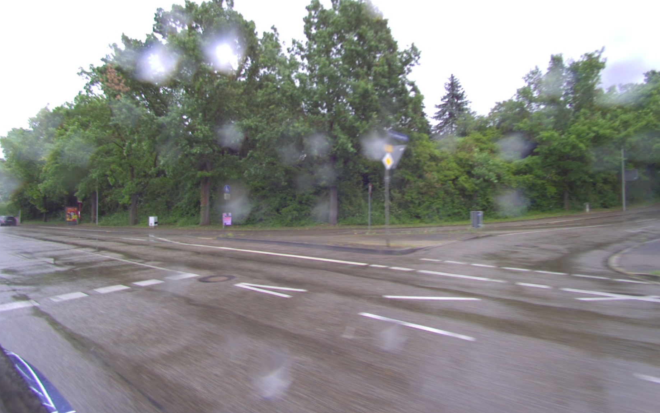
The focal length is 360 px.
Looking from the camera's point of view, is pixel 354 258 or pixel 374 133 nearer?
pixel 354 258

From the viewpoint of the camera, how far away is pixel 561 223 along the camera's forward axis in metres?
26.0

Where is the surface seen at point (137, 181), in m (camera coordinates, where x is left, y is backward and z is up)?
(20.25, -37.14, 2.58)

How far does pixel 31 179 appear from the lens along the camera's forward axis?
45.1 meters

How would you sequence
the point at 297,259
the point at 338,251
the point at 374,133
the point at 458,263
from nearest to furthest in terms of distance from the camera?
the point at 458,263 → the point at 297,259 → the point at 338,251 → the point at 374,133

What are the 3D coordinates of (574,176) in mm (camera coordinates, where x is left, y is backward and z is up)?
(-20076, -29858, 2358)

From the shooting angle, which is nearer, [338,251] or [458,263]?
[458,263]

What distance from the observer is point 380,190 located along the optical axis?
94.2 feet

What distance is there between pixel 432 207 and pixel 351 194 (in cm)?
625

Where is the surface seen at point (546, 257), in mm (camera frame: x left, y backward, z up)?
(-6402, -10736, -1458)

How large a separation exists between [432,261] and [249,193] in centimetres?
2079

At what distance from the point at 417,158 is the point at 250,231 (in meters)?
14.4

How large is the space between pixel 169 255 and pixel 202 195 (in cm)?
1726

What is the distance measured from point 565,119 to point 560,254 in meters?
26.7

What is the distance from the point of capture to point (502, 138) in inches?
1323

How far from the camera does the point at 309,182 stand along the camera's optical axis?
28.2 metres

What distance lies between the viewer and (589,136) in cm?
2710

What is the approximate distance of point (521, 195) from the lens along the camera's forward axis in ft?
99.2

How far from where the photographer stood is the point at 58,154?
30.7 meters

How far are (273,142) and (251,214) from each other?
720 cm

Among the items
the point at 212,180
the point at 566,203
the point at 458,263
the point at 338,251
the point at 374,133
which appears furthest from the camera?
the point at 566,203

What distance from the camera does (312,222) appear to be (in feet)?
87.3
